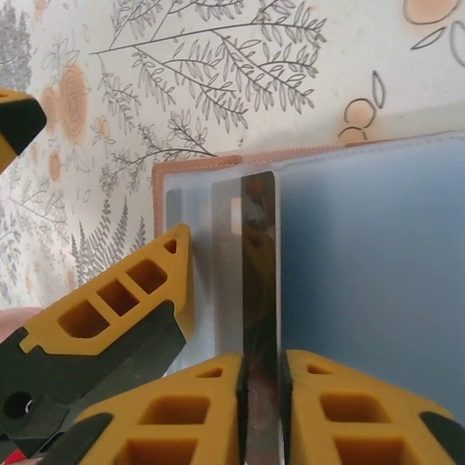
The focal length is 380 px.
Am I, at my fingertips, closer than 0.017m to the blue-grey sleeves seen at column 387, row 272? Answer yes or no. no
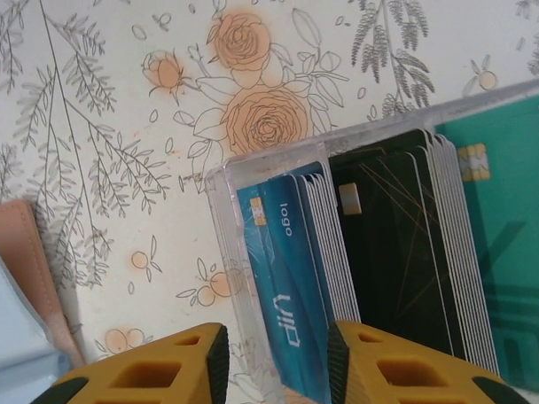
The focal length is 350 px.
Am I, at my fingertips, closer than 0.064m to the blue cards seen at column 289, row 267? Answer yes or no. yes
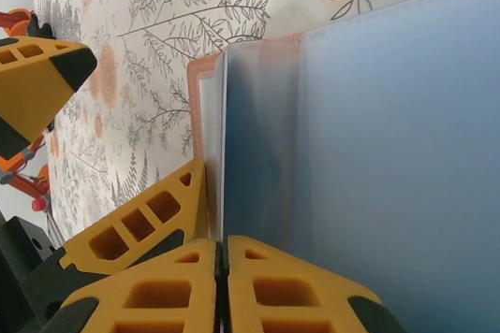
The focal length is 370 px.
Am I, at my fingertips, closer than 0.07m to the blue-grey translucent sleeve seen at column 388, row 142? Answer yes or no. yes
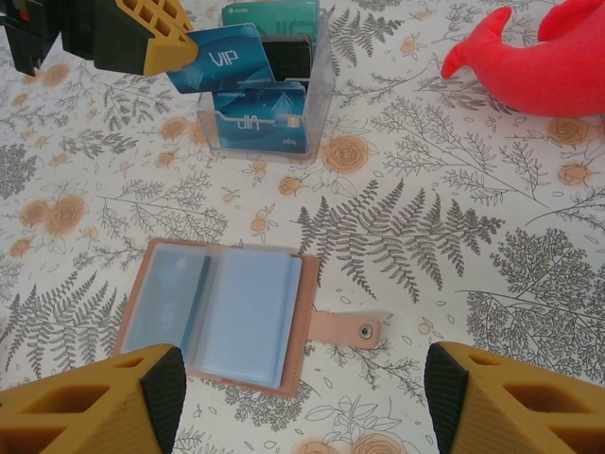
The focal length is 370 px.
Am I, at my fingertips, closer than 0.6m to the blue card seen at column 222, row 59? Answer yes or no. yes
